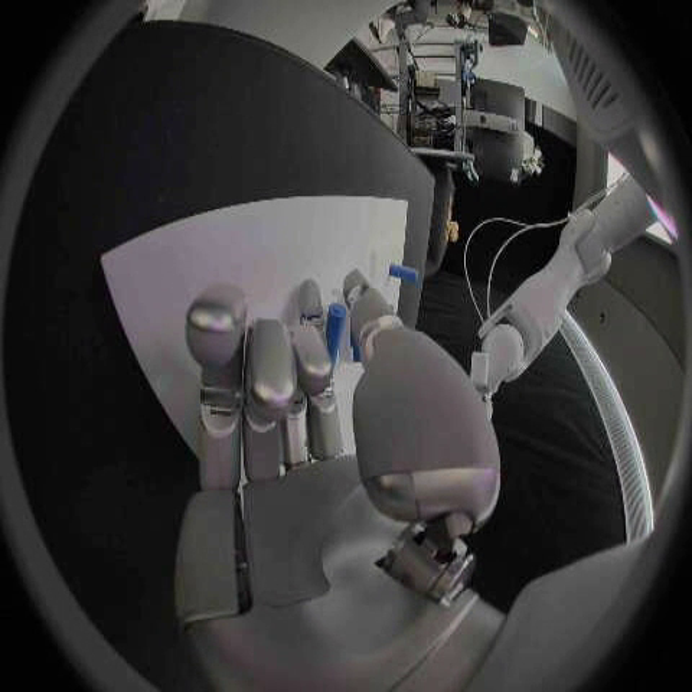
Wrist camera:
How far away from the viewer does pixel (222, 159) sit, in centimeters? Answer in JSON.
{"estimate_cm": 6.7}
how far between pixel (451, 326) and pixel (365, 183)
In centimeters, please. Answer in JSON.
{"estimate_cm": 177.8}
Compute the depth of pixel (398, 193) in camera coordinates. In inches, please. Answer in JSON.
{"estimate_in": 10.1}
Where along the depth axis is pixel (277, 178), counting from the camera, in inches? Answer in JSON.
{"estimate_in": 3.8}
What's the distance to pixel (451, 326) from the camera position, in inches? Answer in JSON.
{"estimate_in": 64.4}
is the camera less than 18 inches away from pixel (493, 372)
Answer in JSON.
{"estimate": true}
